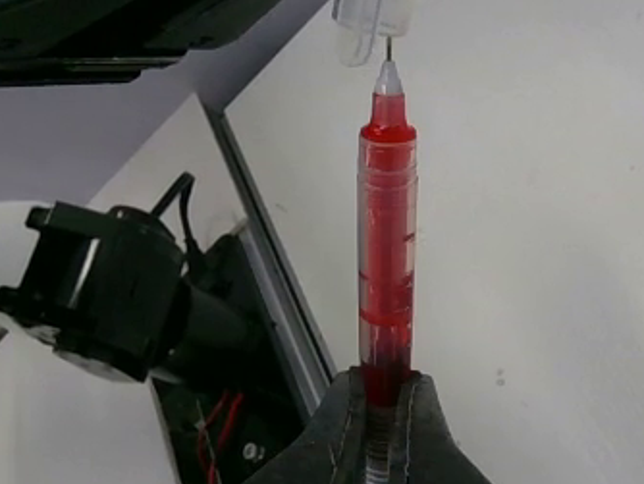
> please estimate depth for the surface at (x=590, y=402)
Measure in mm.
330
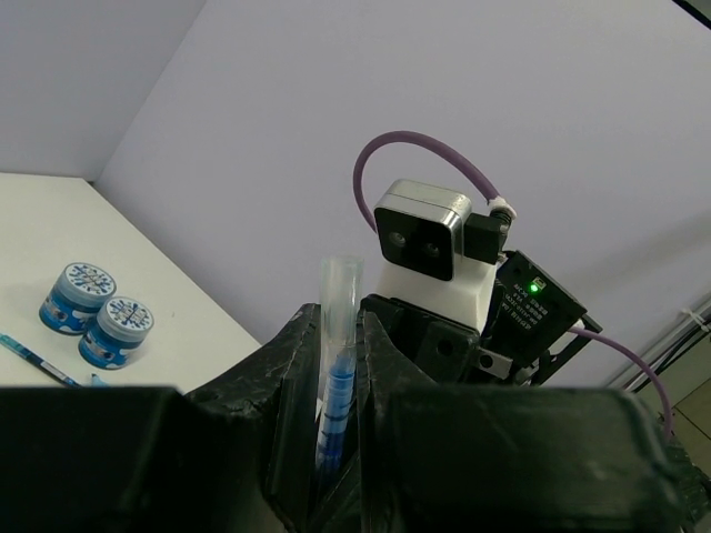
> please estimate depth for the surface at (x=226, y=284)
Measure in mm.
877
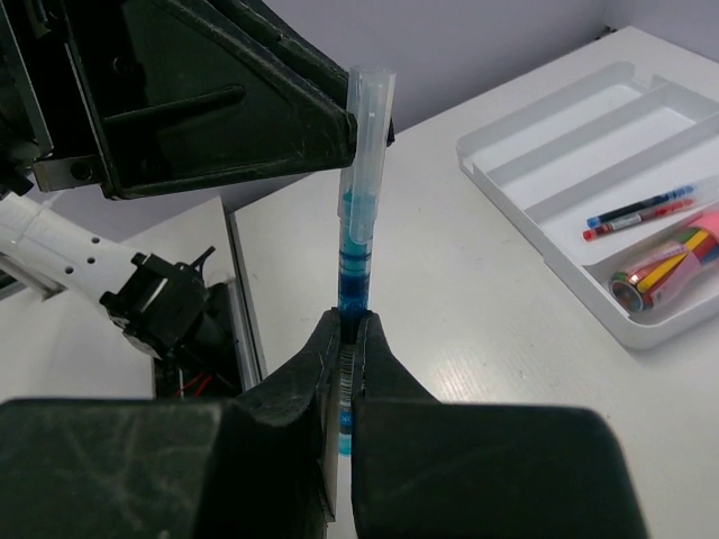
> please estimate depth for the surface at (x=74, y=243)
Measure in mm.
399
